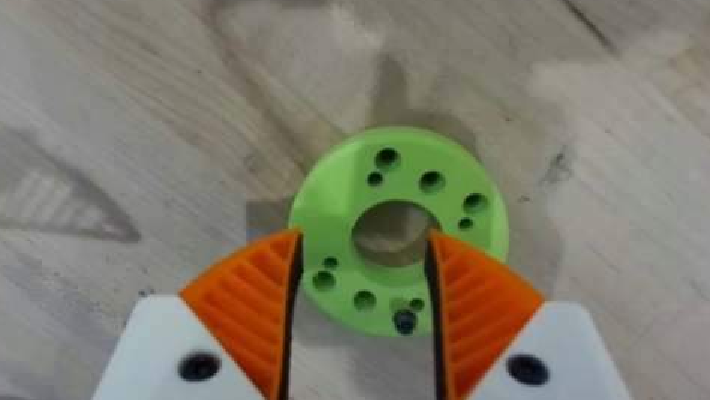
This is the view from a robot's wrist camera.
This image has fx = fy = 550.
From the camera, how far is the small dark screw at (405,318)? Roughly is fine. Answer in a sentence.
It's about 234 millimeters away.
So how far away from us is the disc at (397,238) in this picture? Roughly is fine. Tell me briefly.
Around 240 millimeters.
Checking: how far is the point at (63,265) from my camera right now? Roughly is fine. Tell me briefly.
Depth: 253 millimeters.
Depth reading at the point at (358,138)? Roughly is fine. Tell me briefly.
215 millimeters or so.
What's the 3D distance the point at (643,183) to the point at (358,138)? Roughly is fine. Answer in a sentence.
I get 121 millimeters.
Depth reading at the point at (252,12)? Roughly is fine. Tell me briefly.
About 216 millimeters from the camera.
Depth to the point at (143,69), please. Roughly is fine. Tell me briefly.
Somewhere near 224 millimeters.
